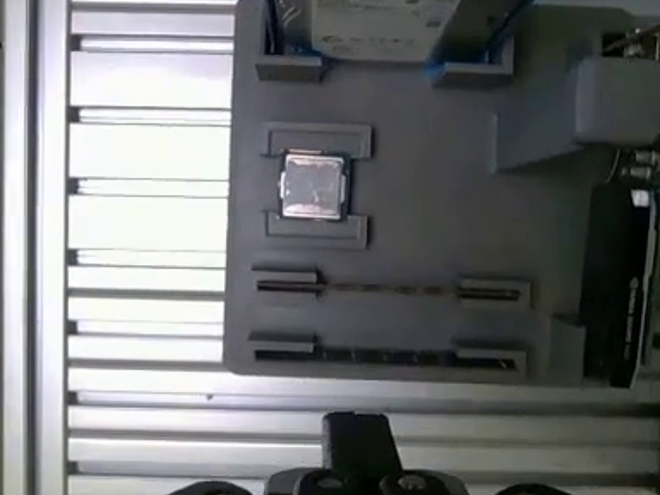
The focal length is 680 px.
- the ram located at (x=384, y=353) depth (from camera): 14.6 inches
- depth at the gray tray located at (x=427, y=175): 14.5 inches
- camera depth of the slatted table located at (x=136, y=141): 14.6 inches
